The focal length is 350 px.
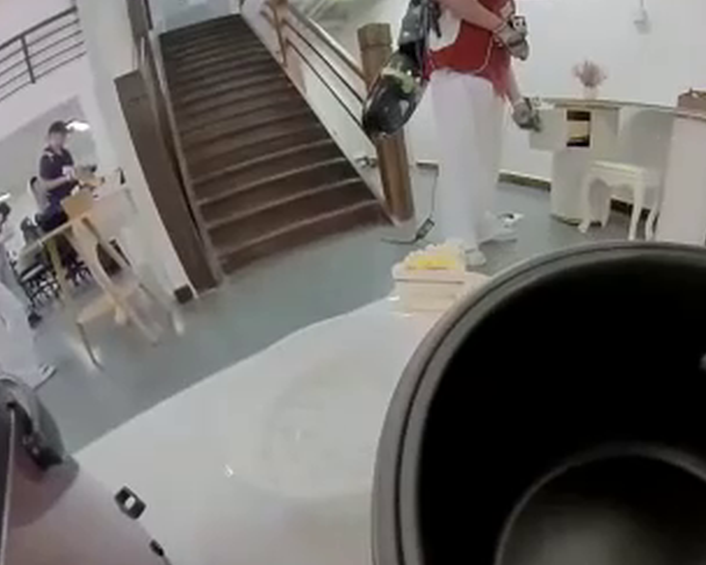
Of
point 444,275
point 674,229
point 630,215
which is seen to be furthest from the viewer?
point 630,215

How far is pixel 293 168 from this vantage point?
2.934 meters

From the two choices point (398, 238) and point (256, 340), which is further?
point (398, 238)

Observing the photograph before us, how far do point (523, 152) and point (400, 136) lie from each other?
123.7cm

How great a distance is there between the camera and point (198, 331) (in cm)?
185.2

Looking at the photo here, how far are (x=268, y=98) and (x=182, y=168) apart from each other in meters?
1.183

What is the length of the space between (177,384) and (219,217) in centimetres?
144.1

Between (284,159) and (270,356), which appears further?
(284,159)

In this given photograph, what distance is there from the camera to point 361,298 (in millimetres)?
1677

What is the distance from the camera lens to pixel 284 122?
3.315m

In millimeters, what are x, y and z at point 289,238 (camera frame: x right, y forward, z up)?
(-429, 2515, 301)

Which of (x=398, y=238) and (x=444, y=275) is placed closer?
(x=444, y=275)

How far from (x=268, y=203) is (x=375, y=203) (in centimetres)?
76.1

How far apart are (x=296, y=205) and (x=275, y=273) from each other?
687mm

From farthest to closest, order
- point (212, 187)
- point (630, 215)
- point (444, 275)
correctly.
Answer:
1. point (212, 187)
2. point (630, 215)
3. point (444, 275)

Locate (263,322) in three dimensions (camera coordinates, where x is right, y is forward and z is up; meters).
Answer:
(-0.428, 1.726, -0.175)

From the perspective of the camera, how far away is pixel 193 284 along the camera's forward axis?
7.242 feet

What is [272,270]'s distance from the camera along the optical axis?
225.7 cm

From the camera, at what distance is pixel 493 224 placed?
1.927 metres

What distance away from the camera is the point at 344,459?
264mm

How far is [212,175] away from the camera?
9.529 feet

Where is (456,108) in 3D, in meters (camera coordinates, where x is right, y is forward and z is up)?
(0.415, 1.552, 0.802)

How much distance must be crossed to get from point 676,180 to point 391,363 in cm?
190.9
